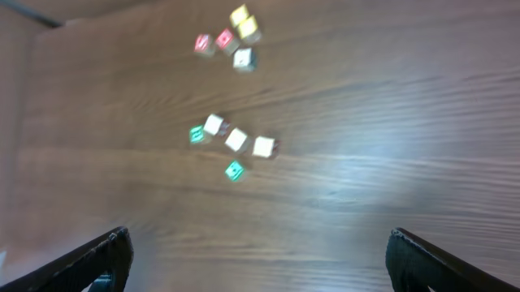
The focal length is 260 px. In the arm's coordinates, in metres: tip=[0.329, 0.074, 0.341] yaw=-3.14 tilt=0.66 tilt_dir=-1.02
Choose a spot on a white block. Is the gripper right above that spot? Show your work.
White block: at (237, 138)
Where the gripper would land: (343, 192)
Error right in the picture: about -0.175 m
Error up in the picture: about 0.093 m
Picture right, in the arm's axes = (cos(yaw), sin(yaw)) = (cos(-3.14), sin(-3.14)) = (-1.000, -0.002)
Picture up, in the arm's axes = (-sin(yaw), cos(yaw)) = (0.002, -1.000)
Move = error right * picture right + error up * picture up = -0.175 * (-1.000, -0.002) + 0.093 * (0.002, -1.000) = (0.175, -0.093) m
Goal = tip + move = (0.329, 0.074) + (0.175, -0.093) = (0.504, -0.019) m
Distance to move = sqrt(0.175^2 + (-0.093)^2) = 0.198 m
Lined up (within 0.02 m)? 0.198 >= 0.02, so no
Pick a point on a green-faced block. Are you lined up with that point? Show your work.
Green-faced block: at (236, 169)
Where the gripper would land: (343, 192)
Error right in the picture: about -0.177 m
Error up in the picture: about 0.038 m
Picture right, in the arm's axes = (cos(yaw), sin(yaw)) = (cos(-3.14), sin(-3.14)) = (-1.000, -0.002)
Picture up, in the arm's axes = (-sin(yaw), cos(yaw)) = (0.002, -1.000)
Move = error right * picture right + error up * picture up = -0.177 * (-1.000, -0.002) + 0.038 * (0.002, -1.000) = (0.177, -0.038) m
Goal = tip + move = (0.329, 0.074) + (0.177, -0.038) = (0.506, 0.036) m
Distance to move = sqrt(0.177^2 + (-0.038)^2) = 0.181 m
Lined up (within 0.02 m)? 0.181 >= 0.02, so no
